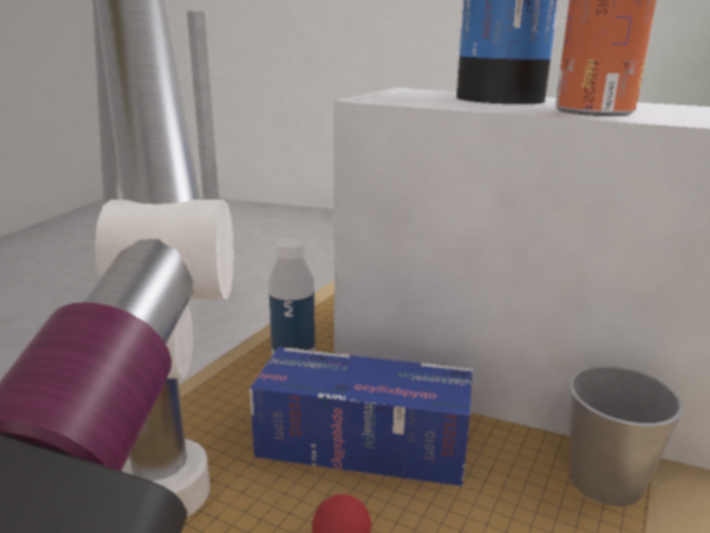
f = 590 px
Q1. Find the depth of the box at pixel (362, 414). Use inches.
A1. about 19.1in

Q2. Estimate the camera's range to the can at pixel (608, 29). Use inches.
A2. about 17.7in

Q3. Is the gap between the camera and the ball at pixel (341, 526) smaller than 30in? Return a boolean.
A3. true

